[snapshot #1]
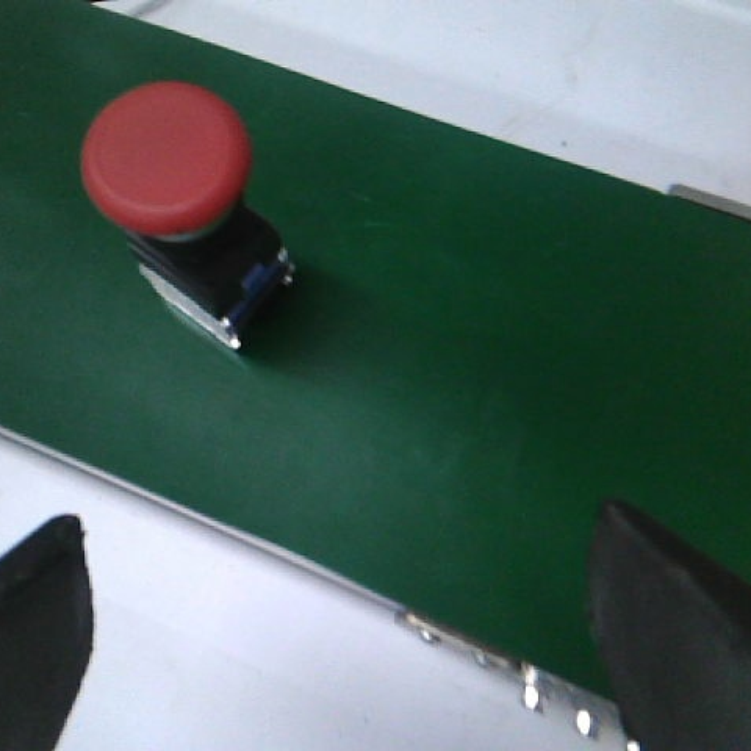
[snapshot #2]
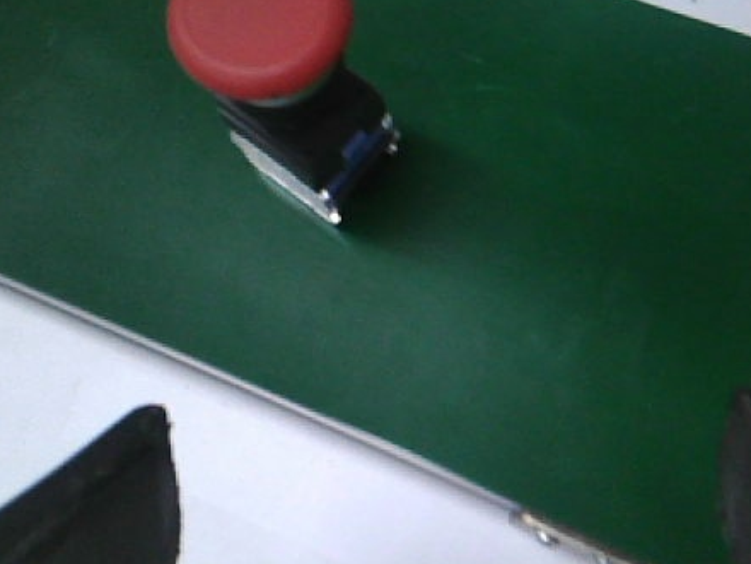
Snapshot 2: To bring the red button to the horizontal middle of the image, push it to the right.
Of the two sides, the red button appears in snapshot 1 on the left.
